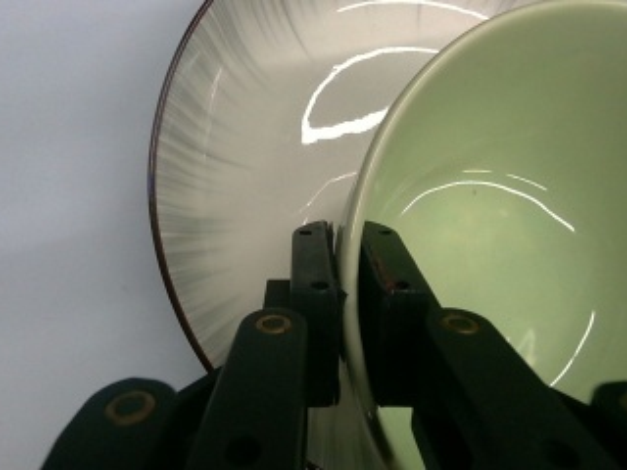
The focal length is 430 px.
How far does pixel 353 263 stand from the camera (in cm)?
8.6

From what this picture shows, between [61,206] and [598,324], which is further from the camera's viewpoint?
[598,324]

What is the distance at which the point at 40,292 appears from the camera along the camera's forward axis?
0.401 ft

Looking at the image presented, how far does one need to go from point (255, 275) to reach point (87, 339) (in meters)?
0.05

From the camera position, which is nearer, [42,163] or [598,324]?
[42,163]

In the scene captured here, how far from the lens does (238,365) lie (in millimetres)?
62

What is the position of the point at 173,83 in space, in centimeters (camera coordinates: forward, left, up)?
(11.2, 3.8, 4.1)

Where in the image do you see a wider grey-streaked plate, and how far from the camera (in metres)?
(247,167), 0.134 metres

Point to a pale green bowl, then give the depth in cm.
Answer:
[522,226], 16.5 cm

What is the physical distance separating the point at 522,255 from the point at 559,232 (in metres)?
0.02

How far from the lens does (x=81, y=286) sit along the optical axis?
0.12 meters

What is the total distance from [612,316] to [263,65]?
0.516 feet

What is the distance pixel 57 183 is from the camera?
0.13 m

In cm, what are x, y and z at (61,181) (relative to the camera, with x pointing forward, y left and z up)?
(12.8, 7.7, 1.7)

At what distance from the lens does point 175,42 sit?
142 millimetres

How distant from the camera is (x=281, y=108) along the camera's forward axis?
140 mm

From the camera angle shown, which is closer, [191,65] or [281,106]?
[191,65]

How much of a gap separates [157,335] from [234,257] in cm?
3.4

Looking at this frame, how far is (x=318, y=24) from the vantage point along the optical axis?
14.4 centimetres
